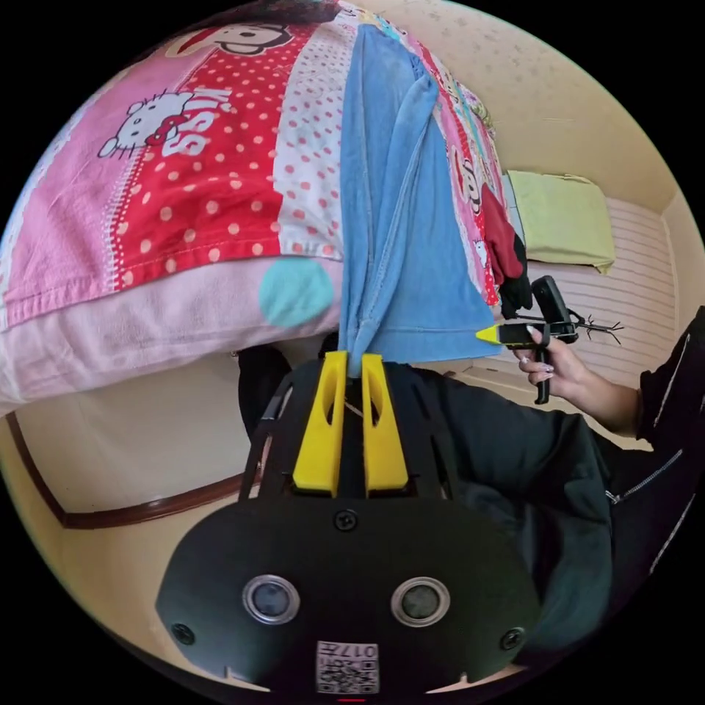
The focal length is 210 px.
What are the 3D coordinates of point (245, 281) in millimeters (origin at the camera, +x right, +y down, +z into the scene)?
(-68, -48, 112)

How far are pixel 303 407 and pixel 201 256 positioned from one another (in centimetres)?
10.2

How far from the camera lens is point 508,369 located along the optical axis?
206.7cm

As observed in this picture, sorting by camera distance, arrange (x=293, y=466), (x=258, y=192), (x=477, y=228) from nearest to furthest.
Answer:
(x=293, y=466)
(x=258, y=192)
(x=477, y=228)

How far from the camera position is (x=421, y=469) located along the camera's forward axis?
0.211ft

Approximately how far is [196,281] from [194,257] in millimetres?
14

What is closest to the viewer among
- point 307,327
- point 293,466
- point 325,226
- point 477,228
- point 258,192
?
point 293,466

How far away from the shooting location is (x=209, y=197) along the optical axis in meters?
0.07

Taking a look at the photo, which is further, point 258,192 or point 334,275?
point 334,275

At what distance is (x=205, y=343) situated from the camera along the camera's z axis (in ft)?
0.39

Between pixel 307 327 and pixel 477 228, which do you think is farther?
pixel 477 228

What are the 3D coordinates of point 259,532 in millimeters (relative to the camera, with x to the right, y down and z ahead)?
(-26, 47, 40)

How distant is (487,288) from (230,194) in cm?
53.0

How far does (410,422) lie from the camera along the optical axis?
81 mm

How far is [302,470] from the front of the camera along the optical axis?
0.06 m

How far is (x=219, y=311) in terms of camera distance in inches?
4.38

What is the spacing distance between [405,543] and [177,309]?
14.9cm

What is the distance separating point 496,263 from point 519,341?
0.40 m

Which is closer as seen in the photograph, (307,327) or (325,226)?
(325,226)

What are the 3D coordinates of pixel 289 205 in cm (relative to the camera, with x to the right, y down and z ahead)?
(-4.4, -10.1, 11.0)

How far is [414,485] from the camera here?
0.196ft

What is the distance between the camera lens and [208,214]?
80mm
